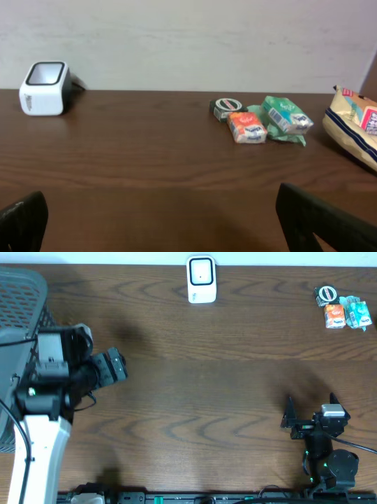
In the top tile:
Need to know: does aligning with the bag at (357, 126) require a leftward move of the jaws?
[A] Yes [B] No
[B]
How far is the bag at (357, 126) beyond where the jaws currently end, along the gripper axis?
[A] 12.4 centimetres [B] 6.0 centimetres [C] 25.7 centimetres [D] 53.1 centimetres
[C]
